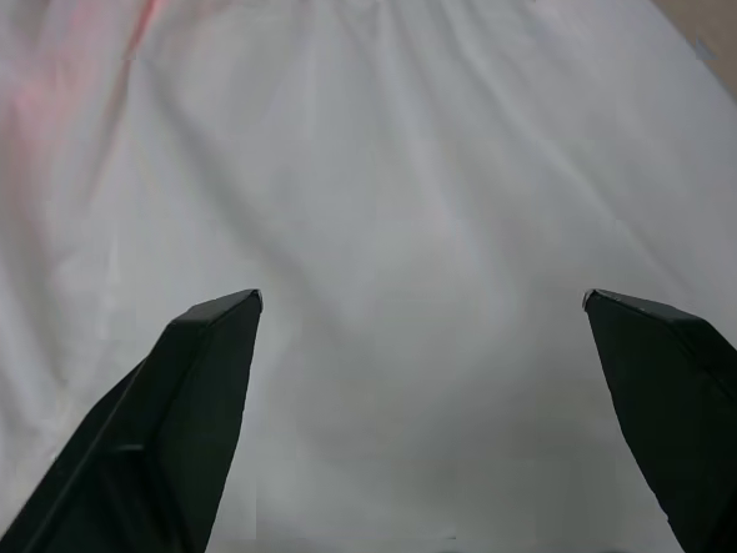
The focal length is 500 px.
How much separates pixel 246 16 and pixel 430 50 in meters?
0.09

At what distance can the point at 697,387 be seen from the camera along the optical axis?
0.224 feet

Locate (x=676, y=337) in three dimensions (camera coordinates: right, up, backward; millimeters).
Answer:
(47, -9, -73)

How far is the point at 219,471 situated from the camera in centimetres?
7.6

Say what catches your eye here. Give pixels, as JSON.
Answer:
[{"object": "shorts", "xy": [415, 230]}]

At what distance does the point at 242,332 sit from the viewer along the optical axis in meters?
0.09

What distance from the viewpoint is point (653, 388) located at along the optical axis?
79 mm

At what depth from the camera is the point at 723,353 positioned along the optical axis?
0.226 feet

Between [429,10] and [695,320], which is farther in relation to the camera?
[429,10]

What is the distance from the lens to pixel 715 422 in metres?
0.07

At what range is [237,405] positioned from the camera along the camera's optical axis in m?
0.09

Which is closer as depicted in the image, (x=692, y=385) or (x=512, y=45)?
(x=692, y=385)

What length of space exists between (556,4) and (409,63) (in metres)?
0.07

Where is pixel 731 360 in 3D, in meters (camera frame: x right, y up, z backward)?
(0.051, -0.012, -0.068)

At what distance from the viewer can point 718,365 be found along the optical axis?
6.7cm

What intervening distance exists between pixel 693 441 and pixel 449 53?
0.583ft
